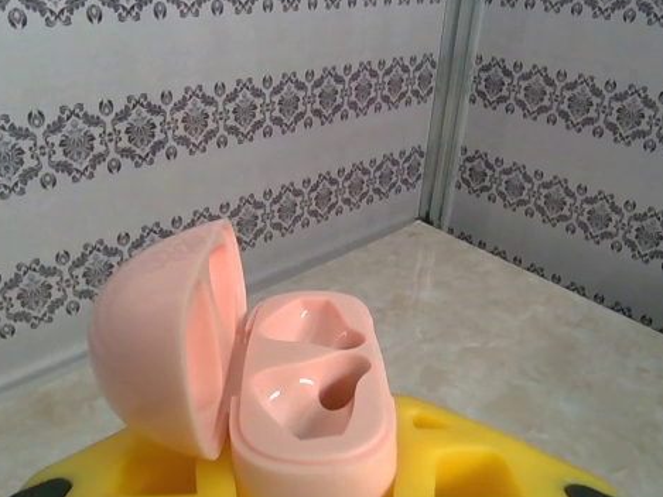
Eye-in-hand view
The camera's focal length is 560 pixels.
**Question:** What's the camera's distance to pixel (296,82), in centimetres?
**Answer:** 61.6

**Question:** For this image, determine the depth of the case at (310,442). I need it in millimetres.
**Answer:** 65

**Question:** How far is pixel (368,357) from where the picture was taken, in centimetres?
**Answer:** 8.3

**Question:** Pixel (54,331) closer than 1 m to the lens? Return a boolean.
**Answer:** True

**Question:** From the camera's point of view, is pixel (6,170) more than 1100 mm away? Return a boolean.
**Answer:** False

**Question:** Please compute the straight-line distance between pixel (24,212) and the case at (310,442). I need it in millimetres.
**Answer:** 484

